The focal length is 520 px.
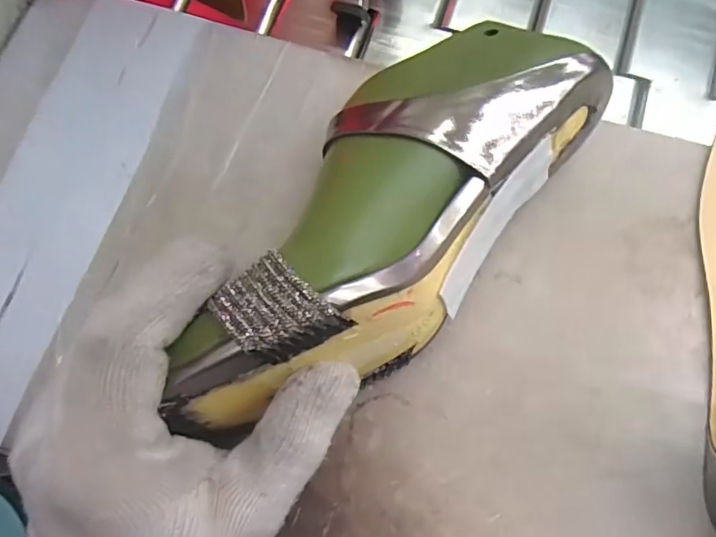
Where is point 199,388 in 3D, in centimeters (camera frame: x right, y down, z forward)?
(-5.4, 4.2, 18.6)

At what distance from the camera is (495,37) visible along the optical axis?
256 mm

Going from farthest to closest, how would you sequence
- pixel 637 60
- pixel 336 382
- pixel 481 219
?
1. pixel 637 60
2. pixel 481 219
3. pixel 336 382

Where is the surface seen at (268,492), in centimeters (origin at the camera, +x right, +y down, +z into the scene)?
(-3.0, 7.9, 18.5)

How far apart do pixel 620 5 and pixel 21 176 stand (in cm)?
39.0

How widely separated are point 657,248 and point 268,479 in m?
0.215

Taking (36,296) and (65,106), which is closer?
(36,296)

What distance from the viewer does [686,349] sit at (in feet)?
0.797

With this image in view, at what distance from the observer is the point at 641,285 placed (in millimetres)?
252

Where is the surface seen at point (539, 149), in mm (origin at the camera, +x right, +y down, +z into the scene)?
(80, -52, 222)

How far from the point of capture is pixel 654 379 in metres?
0.242

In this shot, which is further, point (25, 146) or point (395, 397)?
point (25, 146)

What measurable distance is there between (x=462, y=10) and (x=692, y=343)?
26.4cm

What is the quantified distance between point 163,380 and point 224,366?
0.76 inches

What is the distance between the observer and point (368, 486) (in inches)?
9.31

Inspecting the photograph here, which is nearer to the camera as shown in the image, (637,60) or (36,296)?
(36,296)

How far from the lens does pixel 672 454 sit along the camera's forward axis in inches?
9.27

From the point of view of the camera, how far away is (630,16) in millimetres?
353

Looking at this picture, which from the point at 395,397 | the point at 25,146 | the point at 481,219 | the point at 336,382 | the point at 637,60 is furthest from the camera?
the point at 637,60

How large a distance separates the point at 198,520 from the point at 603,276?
209 millimetres

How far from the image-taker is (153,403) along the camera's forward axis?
0.563ft

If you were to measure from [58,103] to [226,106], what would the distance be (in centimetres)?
9.1

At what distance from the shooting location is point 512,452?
23.9 cm
